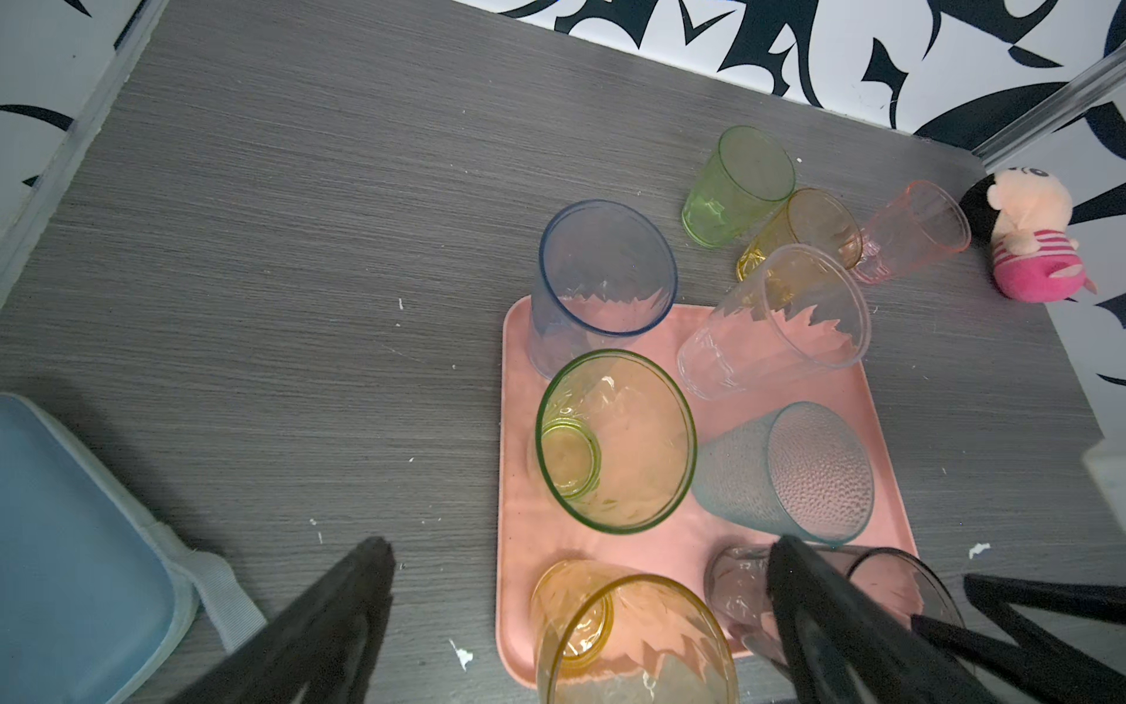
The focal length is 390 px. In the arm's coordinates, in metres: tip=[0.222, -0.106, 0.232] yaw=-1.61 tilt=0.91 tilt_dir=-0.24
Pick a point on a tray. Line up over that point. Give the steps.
Tray: at (541, 536)
Spot straight below the gripper: (498, 535)
Gap right in the image ≈ 0.032 m
Gap up in the image ≈ -0.001 m
Image right, in the arm's axes = (cos(yaw), sin(yaw)) = (cos(-1.61), sin(-1.61)) = (-0.039, -0.999)
Image up, in the arm's axes = (-sin(yaw), cos(yaw)) = (0.999, -0.039)
Move = gap right × image right + gap up × image up = 0.032 × (-0.039, -0.999) + (-0.001) × (0.999, -0.039) = (-0.002, -0.032) m
New position = tip + move = (0.222, -0.106) + (-0.002, -0.032) = (0.220, -0.138) m
Length of the move = √((-0.002)² + (-0.032)²) = 0.032 m
Lined up already (within 0.02 m)? 0.032 ≥ 0.02, so no
